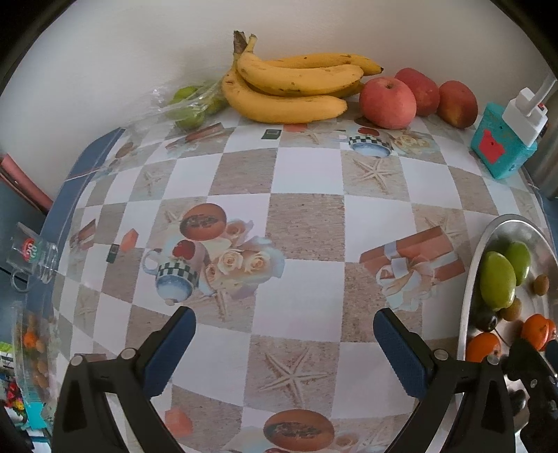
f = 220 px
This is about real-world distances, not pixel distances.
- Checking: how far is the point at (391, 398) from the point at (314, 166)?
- They're about 217 mm apart.
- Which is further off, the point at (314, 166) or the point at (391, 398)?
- It's the point at (314, 166).
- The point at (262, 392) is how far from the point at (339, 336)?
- 72 mm
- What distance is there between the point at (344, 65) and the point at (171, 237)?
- Roughly 281 mm.
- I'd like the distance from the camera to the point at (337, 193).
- Roughly 185 mm.
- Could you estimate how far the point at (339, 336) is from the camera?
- 142 mm, roughly.
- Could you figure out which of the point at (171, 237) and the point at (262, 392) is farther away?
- the point at (171, 237)
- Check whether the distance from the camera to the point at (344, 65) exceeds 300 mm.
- Nope.
